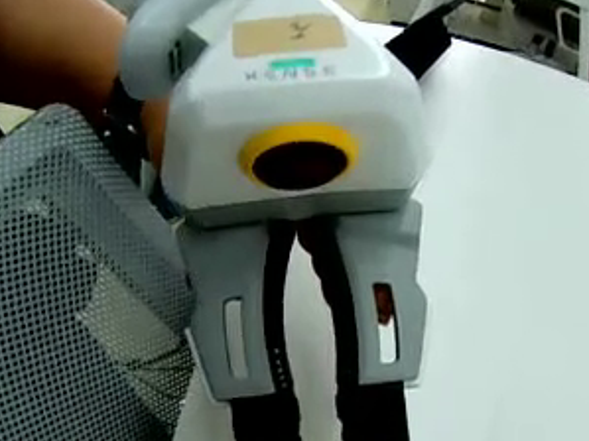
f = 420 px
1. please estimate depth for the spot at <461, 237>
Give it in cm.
30.2 centimeters
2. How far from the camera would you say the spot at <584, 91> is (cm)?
51.1 centimeters
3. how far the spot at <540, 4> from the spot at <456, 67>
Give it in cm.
191.6 centimeters
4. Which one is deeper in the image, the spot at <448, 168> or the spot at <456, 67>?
the spot at <456, 67>
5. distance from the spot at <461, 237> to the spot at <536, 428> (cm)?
15.3 centimeters
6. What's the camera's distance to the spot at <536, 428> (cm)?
19.9 centimeters
